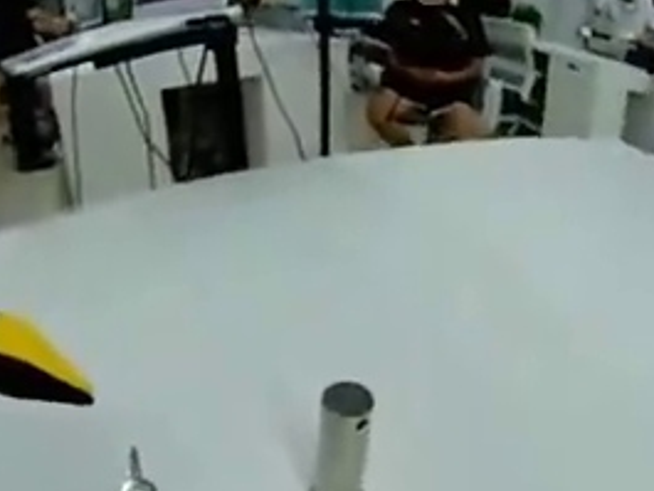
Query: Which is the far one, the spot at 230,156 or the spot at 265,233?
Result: spot at 230,156
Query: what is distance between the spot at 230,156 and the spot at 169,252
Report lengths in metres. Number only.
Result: 0.435
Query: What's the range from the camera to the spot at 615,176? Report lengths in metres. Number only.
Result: 0.687
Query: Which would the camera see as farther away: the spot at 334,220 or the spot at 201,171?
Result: spot at 201,171
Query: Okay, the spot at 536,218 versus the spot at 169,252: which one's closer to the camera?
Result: spot at 169,252
